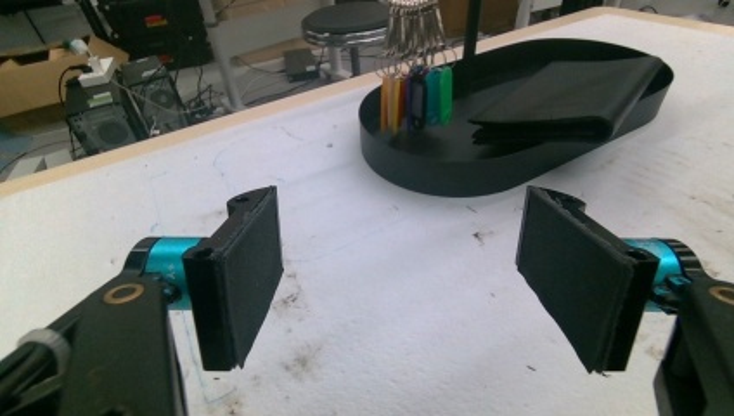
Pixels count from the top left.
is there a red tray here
No.
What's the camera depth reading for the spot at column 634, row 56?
366 millimetres.
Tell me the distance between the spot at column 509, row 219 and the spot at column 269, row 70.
2259 millimetres.
